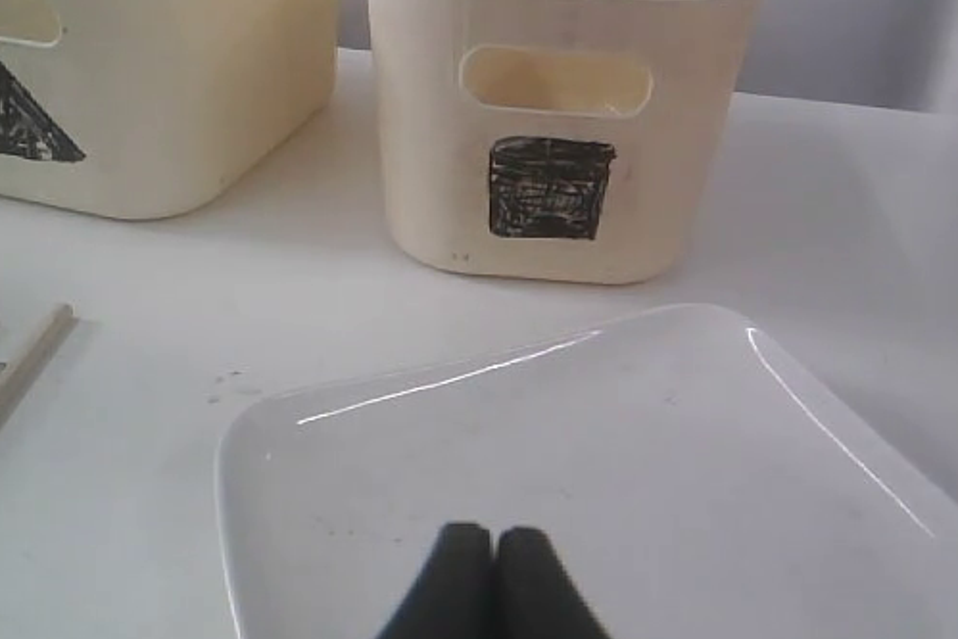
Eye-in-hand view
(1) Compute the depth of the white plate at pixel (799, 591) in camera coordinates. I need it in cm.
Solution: 32.0
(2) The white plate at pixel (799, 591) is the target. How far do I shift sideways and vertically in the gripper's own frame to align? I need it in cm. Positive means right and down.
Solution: [+10.5, +11.9]
